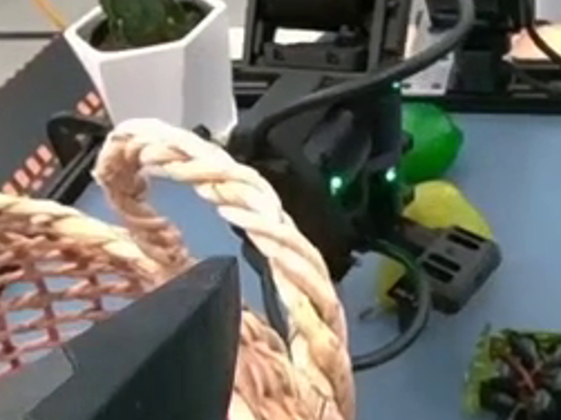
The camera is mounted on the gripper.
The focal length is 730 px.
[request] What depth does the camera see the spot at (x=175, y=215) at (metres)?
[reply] ~0.655 metres
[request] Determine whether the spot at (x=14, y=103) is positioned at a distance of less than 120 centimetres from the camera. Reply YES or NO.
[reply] NO
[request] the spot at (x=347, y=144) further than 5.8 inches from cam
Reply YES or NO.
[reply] YES
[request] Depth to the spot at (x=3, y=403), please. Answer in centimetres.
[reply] ~6.6 centimetres
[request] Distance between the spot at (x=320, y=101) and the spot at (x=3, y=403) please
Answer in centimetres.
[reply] ~27.6 centimetres
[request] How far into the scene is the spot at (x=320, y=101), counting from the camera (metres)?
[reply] ~0.330 metres
